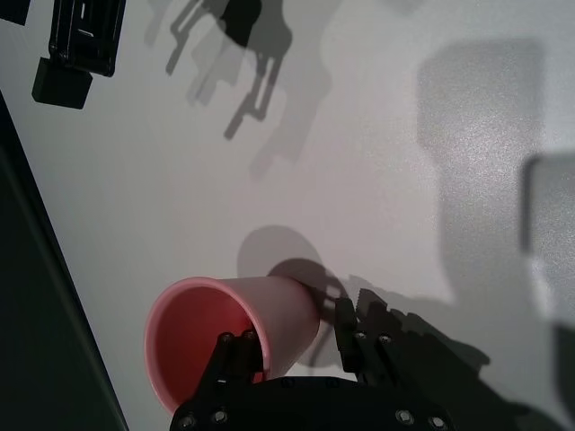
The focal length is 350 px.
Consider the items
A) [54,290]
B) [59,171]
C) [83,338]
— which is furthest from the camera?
[54,290]

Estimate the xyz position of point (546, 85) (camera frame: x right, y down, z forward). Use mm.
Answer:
(108, -53, 143)

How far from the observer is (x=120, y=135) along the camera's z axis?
32.1cm

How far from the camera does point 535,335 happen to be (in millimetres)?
153

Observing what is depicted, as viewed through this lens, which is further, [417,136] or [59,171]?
[59,171]

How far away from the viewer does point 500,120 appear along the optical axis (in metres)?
0.154

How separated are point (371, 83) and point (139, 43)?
21.4cm

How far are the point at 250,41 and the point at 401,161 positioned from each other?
12.8cm

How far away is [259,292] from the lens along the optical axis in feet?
0.530

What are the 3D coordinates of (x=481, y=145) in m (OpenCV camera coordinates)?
(0.089, -0.032, 0.159)

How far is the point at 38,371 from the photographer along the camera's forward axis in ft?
2.331

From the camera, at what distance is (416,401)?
0.335ft

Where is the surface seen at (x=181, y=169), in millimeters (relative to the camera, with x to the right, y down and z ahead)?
(-81, -36, 277)

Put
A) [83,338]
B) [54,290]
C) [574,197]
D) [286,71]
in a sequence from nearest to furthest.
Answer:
1. [574,197]
2. [286,71]
3. [83,338]
4. [54,290]

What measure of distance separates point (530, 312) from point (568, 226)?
0.041m

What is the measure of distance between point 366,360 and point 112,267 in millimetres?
296

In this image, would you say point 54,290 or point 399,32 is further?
point 54,290

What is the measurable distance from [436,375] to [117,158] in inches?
12.14

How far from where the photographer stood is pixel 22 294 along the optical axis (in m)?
0.785

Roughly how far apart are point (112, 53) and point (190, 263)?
17.6 cm

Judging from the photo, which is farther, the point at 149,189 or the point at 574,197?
the point at 149,189

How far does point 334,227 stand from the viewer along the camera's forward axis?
20.5 centimetres

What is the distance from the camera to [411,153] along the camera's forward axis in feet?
0.579
